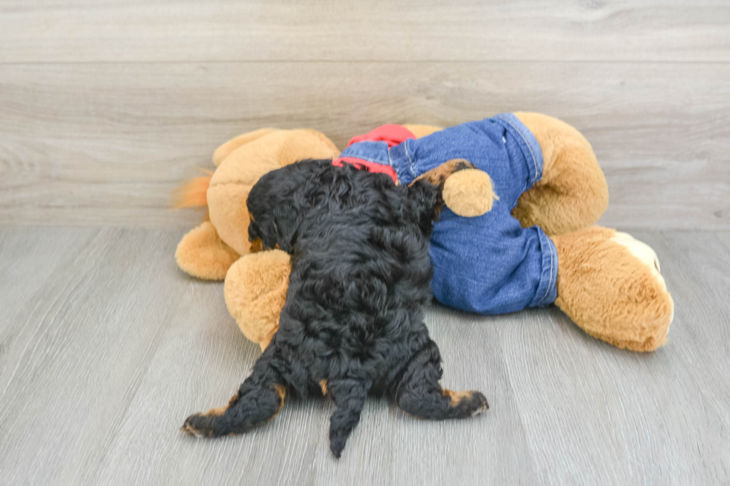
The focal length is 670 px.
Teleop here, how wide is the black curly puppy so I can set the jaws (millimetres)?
106mm
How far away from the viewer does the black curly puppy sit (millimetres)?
519mm
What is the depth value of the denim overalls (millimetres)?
607mm
